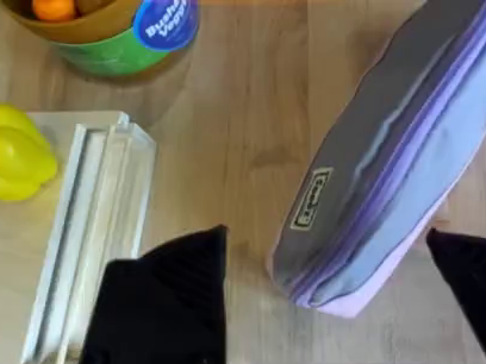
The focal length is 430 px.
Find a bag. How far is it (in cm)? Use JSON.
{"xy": [398, 142], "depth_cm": 20.5}
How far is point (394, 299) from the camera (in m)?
0.289
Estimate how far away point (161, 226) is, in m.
0.340
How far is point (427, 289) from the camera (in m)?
0.286
